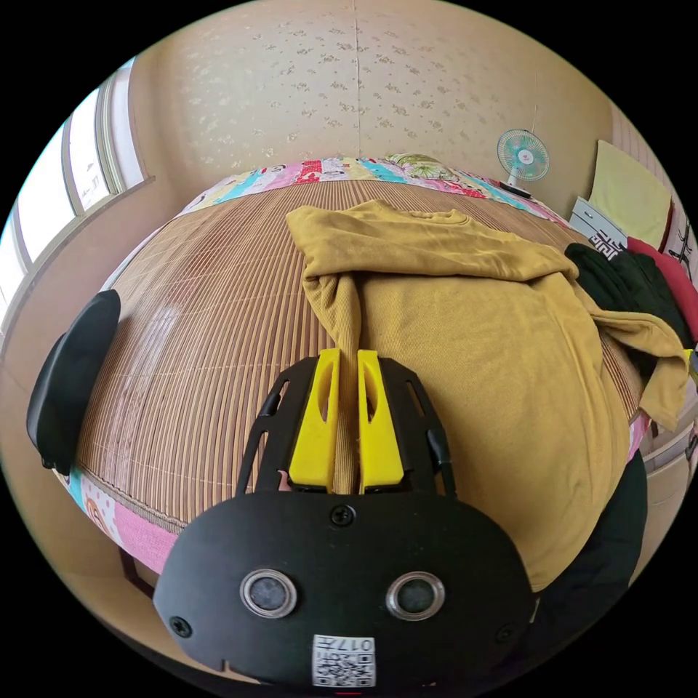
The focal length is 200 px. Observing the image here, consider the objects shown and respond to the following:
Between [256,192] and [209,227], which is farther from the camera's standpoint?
[256,192]

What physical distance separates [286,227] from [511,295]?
0.453 metres

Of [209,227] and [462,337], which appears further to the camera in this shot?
[209,227]

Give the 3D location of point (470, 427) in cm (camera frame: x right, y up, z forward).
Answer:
(10.3, -6.1, 15.5)

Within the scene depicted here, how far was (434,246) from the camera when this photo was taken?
0.294m

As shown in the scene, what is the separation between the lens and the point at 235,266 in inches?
12.24

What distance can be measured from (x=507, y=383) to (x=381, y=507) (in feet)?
0.655

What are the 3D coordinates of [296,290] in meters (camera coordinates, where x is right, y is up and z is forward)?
(-0.076, 0.089, 0.264)

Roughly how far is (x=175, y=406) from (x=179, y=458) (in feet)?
0.198

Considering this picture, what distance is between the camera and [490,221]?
0.497 m

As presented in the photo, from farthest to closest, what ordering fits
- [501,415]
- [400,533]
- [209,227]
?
[209,227], [501,415], [400,533]

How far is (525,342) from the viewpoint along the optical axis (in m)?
0.204

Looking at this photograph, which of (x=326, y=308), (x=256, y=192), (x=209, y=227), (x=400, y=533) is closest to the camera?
(x=400, y=533)

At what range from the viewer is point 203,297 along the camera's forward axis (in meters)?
0.272

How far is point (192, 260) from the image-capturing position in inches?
13.86

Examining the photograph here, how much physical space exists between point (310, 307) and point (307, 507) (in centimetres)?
22.5

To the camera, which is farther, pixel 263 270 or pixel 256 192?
pixel 256 192

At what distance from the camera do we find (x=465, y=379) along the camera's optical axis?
0.180m

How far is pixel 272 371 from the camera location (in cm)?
19.7

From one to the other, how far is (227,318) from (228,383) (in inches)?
3.98

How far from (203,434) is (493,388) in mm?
285

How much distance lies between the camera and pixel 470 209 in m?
0.543

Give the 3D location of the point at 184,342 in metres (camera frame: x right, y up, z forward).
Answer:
(-0.227, 0.019, 0.223)
